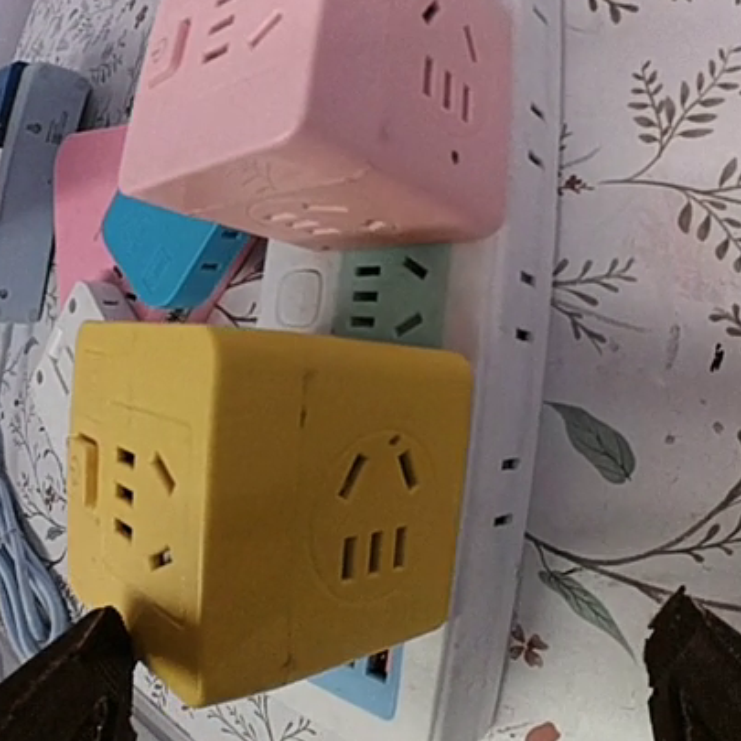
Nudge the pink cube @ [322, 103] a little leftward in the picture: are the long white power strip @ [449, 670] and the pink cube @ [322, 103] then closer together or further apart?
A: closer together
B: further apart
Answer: B
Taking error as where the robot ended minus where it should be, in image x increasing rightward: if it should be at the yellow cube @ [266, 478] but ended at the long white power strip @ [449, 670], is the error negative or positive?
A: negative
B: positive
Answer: B
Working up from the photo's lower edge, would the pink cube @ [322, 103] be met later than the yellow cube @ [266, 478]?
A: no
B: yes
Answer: B
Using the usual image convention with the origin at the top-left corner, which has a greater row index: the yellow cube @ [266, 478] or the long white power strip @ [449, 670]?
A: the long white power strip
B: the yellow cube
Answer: A
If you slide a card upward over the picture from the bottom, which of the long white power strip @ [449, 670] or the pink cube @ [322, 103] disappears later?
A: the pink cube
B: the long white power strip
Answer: A
